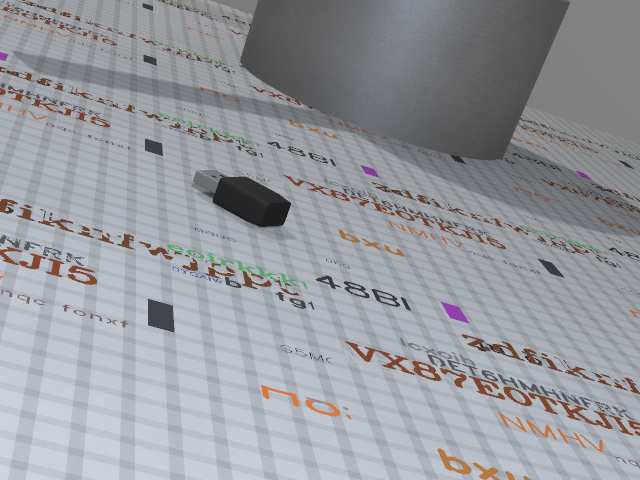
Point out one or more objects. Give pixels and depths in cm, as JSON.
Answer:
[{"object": "USB stick", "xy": [245, 198], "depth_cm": 45.2}]

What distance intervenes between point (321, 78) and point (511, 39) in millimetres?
103

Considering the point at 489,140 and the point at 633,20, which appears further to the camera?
the point at 633,20

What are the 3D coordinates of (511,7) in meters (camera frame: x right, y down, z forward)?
(0.100, -0.121, 0.684)

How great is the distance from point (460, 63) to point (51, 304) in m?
0.401

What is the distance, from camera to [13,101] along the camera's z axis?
1.629 ft

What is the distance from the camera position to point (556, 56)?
153.09 inches

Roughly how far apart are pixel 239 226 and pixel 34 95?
12.3 cm

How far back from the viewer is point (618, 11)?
3794 mm

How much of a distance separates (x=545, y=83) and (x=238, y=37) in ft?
10.423

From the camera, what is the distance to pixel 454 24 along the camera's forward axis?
2.219 feet

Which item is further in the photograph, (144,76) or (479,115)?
(479,115)

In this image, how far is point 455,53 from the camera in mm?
682

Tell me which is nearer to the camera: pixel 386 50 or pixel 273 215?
pixel 273 215

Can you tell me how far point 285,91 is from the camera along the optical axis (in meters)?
0.706

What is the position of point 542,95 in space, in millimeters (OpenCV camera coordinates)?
(666, -433, 3919)

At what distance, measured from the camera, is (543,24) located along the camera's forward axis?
707 mm

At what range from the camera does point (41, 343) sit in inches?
11.90
